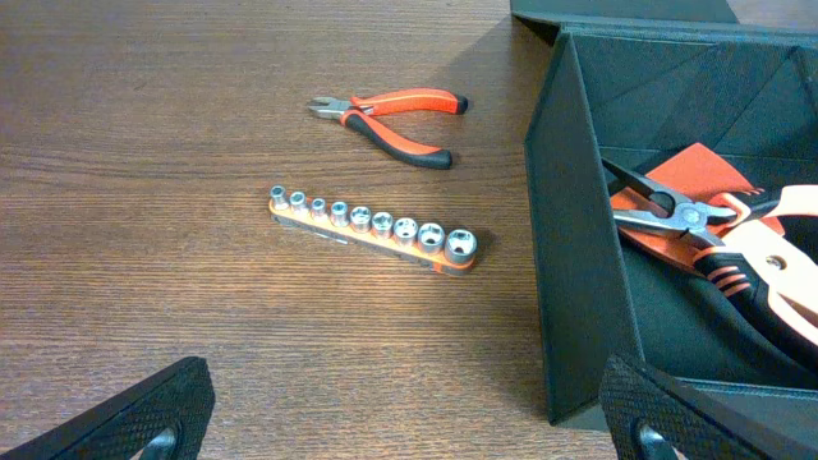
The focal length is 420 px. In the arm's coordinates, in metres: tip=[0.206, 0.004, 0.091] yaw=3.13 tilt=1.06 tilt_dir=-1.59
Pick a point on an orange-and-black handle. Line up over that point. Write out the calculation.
Orange-and-black handle: pixel (771, 314)
Going straight down, the gripper lands at: (405, 442)
Error right in the image ≈ 0.175 m
Error up in the image ≈ 0.054 m
Image right, in the arm's axes = (cos(yaw), sin(yaw)) = (cos(3.13), sin(3.13)) = (-1.000, 0.012)
Image up, in the arm's axes = (-sin(yaw), cos(yaw)) = (-0.012, -1.000)
Move = error right × image right + error up × image up = 0.175 × (-1.000, 0.012) + 0.054 × (-0.012, -1.000) = (-0.176, -0.052) m
Goal = tip + move = (0.206, 0.004) + (-0.176, -0.052) = (0.030, -0.048) m
Distance to move = √((-0.176)² + (-0.052)²) = 0.184 m
Lined up before moving (within 0.02 m)? 0.184 ≥ 0.02, so no
